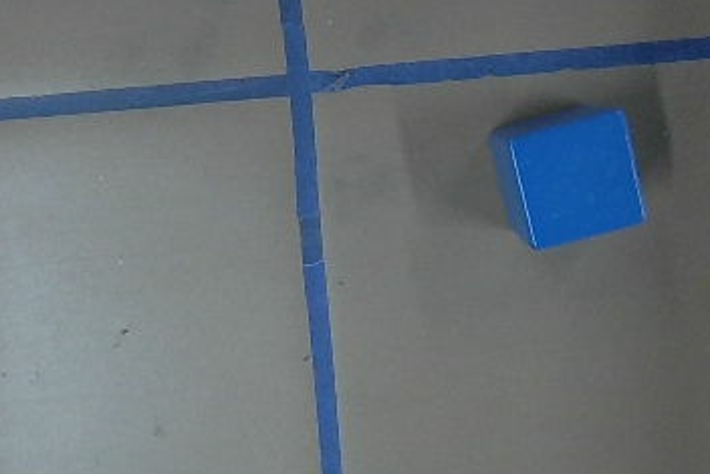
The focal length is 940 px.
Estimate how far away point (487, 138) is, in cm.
43.3
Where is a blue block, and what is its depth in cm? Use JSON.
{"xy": [565, 166], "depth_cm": 38.6}
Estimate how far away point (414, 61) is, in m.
0.427
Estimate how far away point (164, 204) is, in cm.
43.8
